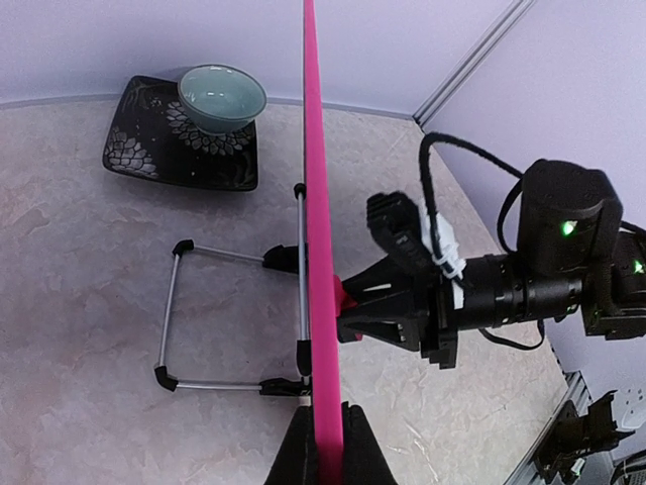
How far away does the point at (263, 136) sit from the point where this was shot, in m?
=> 0.520 m.
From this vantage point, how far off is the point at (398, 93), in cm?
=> 75.4 cm.
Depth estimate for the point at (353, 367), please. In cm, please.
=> 38.6 cm.
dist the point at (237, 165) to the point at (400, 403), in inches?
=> 14.0 in.
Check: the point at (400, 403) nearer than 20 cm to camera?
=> No.
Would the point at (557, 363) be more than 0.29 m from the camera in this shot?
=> Yes.
